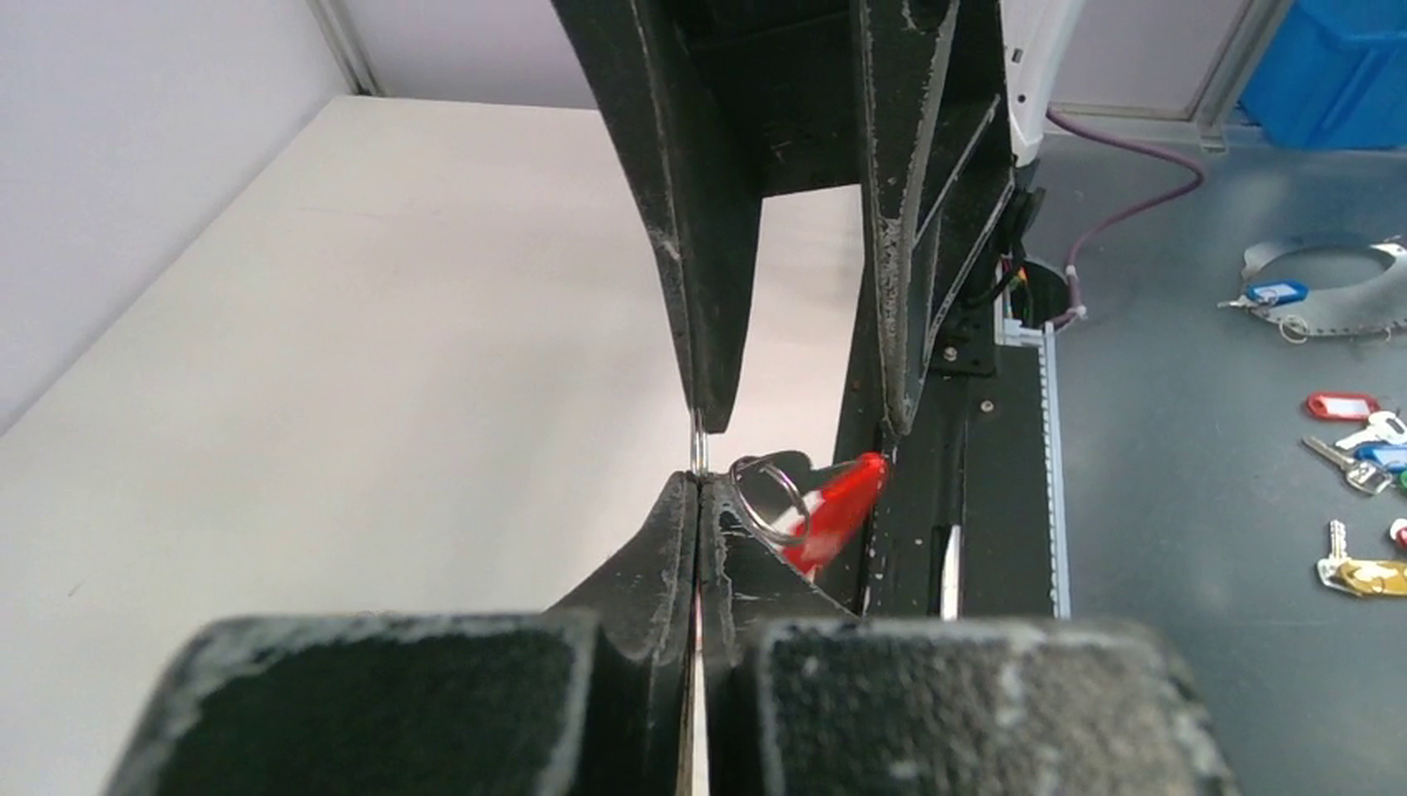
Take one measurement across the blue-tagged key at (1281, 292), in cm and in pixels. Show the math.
True size ≈ 5.7 cm
Endpoints: (1236, 299), (1308, 289)
Apparent size = √((1308 - 1236)² + (299 - 289)²) = 73 px
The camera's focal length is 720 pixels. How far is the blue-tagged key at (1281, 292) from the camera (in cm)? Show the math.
Depth = focal length × true size / apparent size = 720 × 5.7 / 73 = 56.2 cm
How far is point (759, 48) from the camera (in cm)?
16.5
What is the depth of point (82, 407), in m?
0.62
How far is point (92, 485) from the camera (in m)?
0.57
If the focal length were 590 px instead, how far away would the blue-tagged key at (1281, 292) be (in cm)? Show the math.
Depth = focal length × true size / apparent size = 590 × 5.7 / 73 = 46.1 cm
